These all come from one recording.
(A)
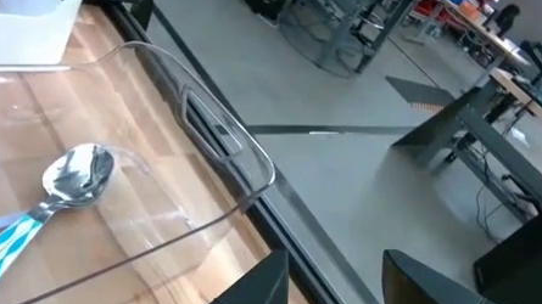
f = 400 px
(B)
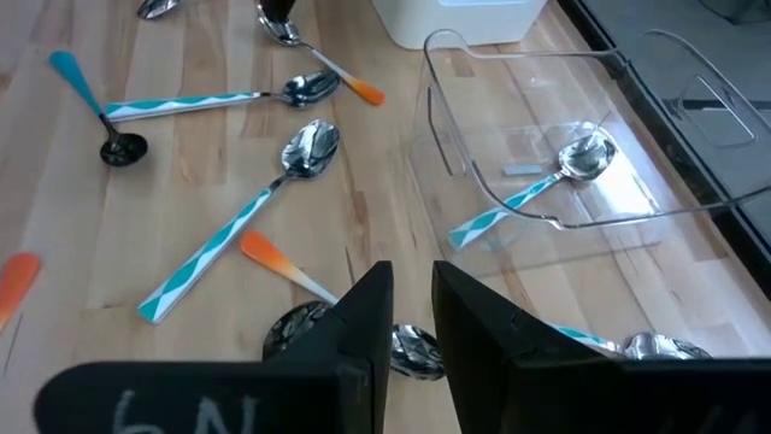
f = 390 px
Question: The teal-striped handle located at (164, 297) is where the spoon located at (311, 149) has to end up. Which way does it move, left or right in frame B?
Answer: left

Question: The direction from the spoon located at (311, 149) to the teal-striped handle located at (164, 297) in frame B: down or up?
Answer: down

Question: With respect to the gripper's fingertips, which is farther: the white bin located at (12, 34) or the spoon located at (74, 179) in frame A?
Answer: the white bin

